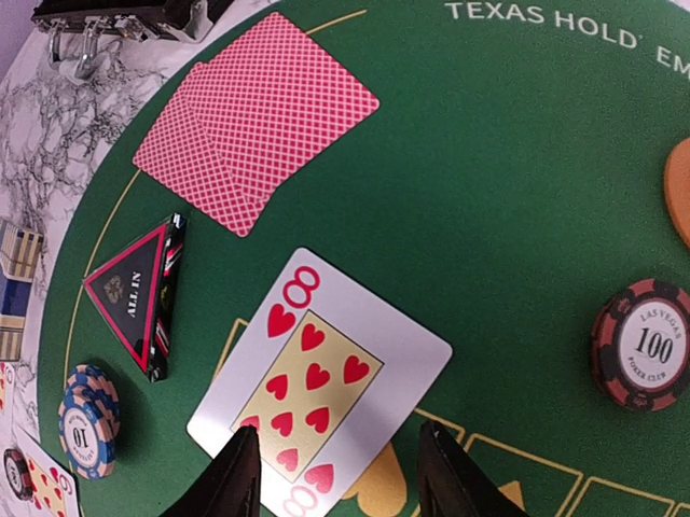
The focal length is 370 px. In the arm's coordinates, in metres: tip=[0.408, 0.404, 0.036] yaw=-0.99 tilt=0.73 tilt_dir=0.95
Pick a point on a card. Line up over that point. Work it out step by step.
Card: at (329, 368)
Spot straight below the gripper: (358, 427)
Offset right in the picture ≈ -0.009 m
Offset up in the picture ≈ 0.020 m
Picture right, in the arm's axes = (cos(yaw), sin(yaw)) = (cos(-0.99), sin(-0.99)) = (0.549, -0.836)
Picture up, in the arm's axes = (-sin(yaw), cos(yaw)) = (0.836, 0.549)
Move = offset right × picture right + offset up × picture up = -0.009 × (0.549, -0.836) + 0.020 × (0.836, 0.549) = (0.012, 0.019) m
Target = tip + move = (0.408, 0.404) + (0.012, 0.019) = (0.420, 0.423) m
Length of the move = √(0.012² + 0.019²) = 0.022 m
Lined up to begin with (within 0.02 m)? 0.022 ≥ 0.02, so no
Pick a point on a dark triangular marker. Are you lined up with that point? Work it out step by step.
Dark triangular marker: at (130, 290)
Spot straight below the gripper: (358, 427)
Offset right in the picture ≈ -0.093 m
Offset up in the picture ≈ 0.048 m
Picture right, in the arm's axes = (cos(yaw), sin(yaw)) = (cos(-0.99), sin(-0.99)) = (0.549, -0.836)
Picture up, in the arm's axes = (-sin(yaw), cos(yaw)) = (0.836, 0.549)
Move = offset right × picture right + offset up × picture up = -0.093 × (0.549, -0.836) + 0.048 × (0.836, 0.549) = (-0.011, 0.104) m
Target = tip + move = (0.408, 0.404) + (-0.011, 0.104) = (0.397, 0.508) m
Length of the move = √((-0.011)² + 0.104²) = 0.105 m
Lined up (within 0.02 m)? 0.105 ≥ 0.02, so no
